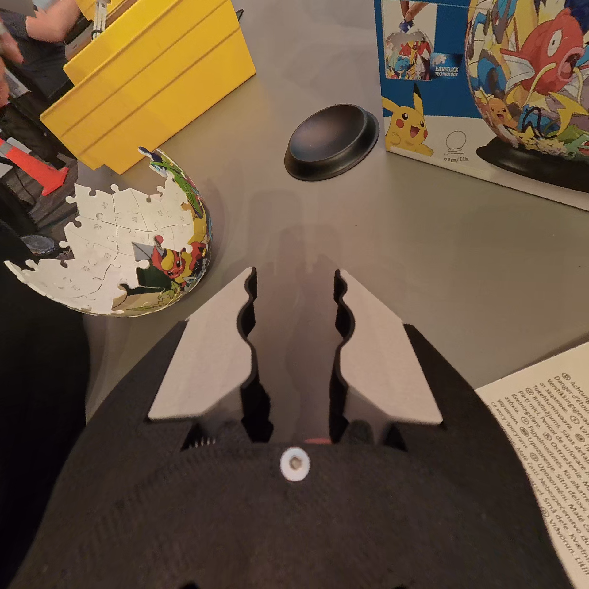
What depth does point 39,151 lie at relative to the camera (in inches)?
48.18

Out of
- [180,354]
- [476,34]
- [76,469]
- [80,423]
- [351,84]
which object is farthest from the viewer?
[351,84]

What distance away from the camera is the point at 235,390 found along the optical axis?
68 millimetres

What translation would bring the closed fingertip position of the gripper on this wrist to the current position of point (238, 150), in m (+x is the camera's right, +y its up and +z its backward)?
(-0.067, 0.158, -0.144)

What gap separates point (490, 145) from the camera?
0.475ft

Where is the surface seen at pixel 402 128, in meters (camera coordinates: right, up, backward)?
(0.078, 0.120, -0.179)

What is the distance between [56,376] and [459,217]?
33.8 centimetres

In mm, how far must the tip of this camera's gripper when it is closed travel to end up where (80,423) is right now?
237

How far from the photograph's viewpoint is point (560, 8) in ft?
0.299

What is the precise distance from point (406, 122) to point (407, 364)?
177mm

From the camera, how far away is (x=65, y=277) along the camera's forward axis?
19.0 centimetres

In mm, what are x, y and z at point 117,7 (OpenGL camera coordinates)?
(-787, 1281, -1102)

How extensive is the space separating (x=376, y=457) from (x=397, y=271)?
0.133 m

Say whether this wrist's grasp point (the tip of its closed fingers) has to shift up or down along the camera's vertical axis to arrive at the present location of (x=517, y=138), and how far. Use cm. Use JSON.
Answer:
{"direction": "up", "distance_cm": 6.9}

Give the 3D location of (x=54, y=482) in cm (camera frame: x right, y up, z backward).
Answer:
(-18.7, -14.6, -19.3)

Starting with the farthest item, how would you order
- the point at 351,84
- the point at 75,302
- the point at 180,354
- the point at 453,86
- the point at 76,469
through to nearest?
the point at 351,84 → the point at 75,302 → the point at 453,86 → the point at 180,354 → the point at 76,469

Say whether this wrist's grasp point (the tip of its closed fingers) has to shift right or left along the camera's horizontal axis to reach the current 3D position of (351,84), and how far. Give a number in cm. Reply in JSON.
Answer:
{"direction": "right", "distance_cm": 6.0}

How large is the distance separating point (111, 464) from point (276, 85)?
415mm

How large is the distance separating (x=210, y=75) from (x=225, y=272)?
308 mm

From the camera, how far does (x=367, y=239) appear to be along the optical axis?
0.595ft

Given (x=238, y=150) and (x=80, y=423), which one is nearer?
(x=80, y=423)

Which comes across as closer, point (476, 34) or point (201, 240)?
point (476, 34)

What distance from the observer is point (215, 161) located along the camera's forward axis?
30.7 centimetres

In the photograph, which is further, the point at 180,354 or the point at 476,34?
the point at 476,34

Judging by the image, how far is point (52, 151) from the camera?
4.211 ft

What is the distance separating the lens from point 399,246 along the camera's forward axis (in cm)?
16.9
